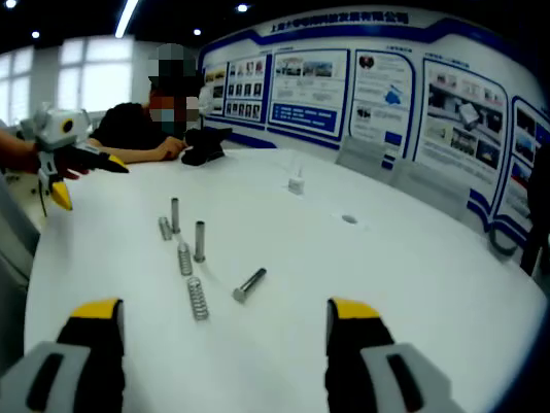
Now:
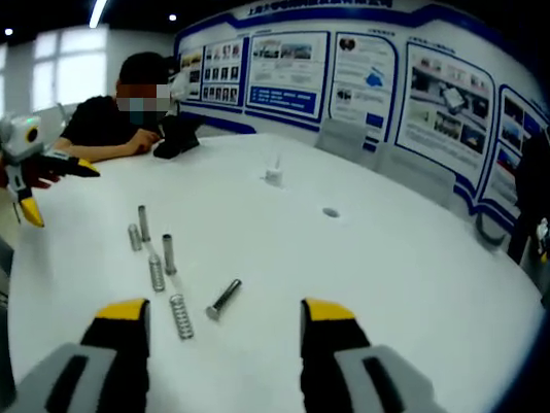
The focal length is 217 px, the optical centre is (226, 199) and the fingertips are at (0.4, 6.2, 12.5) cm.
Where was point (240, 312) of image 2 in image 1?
[264, 297]
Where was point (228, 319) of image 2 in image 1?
[252, 303]
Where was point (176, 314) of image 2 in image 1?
[192, 296]
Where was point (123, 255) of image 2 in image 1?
[151, 244]
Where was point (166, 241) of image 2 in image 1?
[199, 228]
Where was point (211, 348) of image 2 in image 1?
[235, 328]
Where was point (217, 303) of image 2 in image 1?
[245, 287]
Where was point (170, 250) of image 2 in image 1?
[201, 237]
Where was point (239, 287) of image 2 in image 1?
[264, 275]
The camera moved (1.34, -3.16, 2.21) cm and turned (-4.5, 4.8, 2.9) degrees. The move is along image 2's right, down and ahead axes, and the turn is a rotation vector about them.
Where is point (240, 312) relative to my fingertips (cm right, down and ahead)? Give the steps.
In image 1: (264, 297)
Lens distortion: too large to triangulate
Estimated depth ≈ 21.7 cm
Right of the camera ≈ 1.6 cm
Down from the camera ≈ 12.5 cm
From the fingertips = (right, down, depth) − fingertips = (1.6, 12.5, 21.7) − (0.4, 6.2, 12.5) = (1.2, 6.3, 9.2) cm
Between the fingers? no
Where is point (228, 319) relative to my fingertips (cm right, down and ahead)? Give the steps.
In image 1: (252, 303)
Lens distortion: too large to triangulate
Estimated depth ≈ 20.7 cm
Right of the camera ≈ 0.2 cm
Down from the camera ≈ 12.8 cm
From the fingertips = (right, down, depth) − fingertips = (0.2, 12.8, 20.7) − (0.4, 6.2, 12.5) = (-0.2, 6.6, 8.2) cm
Between the fingers? no
